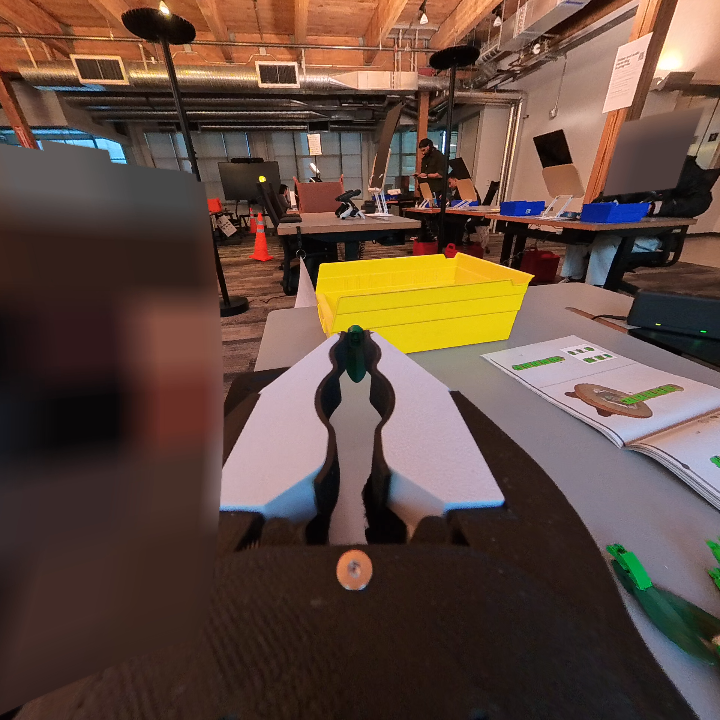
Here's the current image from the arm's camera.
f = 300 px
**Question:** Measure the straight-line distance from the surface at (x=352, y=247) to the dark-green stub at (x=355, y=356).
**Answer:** It comes to 163.9 cm.

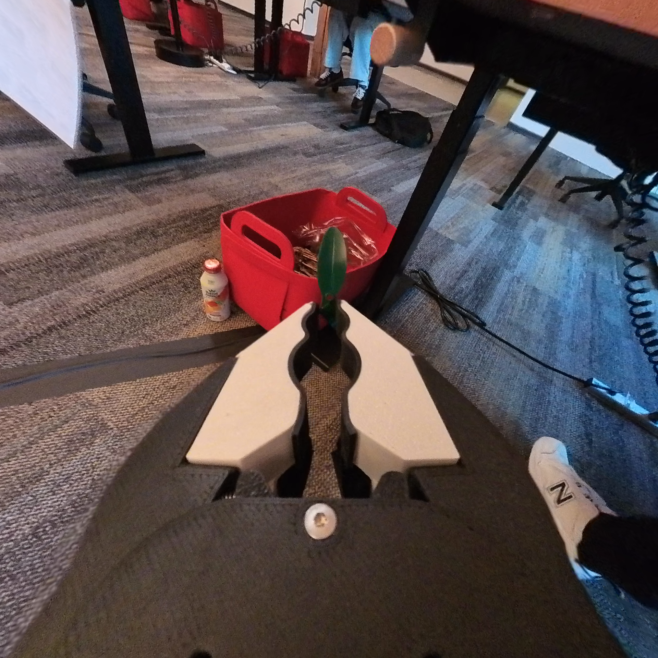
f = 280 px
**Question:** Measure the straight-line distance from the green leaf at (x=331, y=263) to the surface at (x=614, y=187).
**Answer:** It comes to 313.6 cm.

